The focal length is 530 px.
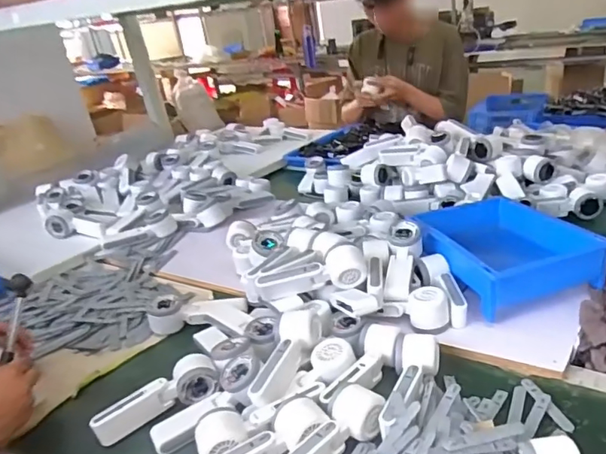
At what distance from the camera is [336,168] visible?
1.439 metres

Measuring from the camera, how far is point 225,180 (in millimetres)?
1536

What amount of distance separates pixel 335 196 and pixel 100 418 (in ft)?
2.589

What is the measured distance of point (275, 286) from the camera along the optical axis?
2.707ft

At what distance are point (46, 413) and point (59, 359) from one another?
0.152 metres

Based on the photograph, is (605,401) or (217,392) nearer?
(605,401)

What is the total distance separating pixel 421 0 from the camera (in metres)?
1.883

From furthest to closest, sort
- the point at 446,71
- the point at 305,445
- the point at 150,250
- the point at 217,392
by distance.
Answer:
the point at 446,71
the point at 150,250
the point at 217,392
the point at 305,445

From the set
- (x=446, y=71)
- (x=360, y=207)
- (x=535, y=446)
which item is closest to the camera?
(x=535, y=446)

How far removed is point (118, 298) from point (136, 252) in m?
0.186

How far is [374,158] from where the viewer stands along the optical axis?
4.717ft

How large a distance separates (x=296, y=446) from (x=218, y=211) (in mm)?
821

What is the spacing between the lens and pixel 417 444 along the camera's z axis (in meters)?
0.539

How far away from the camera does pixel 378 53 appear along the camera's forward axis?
6.786ft

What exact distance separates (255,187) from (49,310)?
2.053 feet

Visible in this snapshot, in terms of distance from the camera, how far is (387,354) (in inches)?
28.26

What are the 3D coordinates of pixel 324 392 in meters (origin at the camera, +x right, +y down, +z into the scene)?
(0.030, 0.214, 0.660)

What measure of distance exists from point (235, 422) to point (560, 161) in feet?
3.253

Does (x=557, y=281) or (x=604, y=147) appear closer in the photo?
(x=557, y=281)

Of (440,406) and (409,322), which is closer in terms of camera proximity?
(440,406)

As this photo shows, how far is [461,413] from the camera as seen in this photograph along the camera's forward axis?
1.875 feet

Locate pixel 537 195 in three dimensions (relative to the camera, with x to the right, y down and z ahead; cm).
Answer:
(53.1, -7.1, 113.8)

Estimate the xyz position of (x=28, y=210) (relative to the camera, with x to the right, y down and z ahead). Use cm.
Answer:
(-74.5, -3.5, 157.4)
